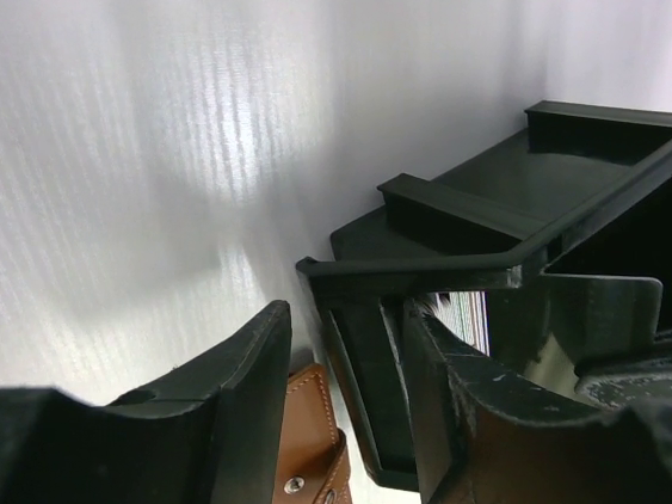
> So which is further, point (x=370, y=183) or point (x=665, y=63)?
Point (x=665, y=63).
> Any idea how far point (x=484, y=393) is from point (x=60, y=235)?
Around 12.1 cm.
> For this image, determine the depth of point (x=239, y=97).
Around 14.7 cm.
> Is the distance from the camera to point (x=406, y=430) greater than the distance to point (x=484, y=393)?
Yep.
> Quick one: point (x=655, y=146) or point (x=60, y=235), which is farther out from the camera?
Point (x=655, y=146).
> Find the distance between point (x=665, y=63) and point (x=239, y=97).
Around 27.4 cm.
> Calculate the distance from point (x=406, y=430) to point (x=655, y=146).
Around 14.6 cm.
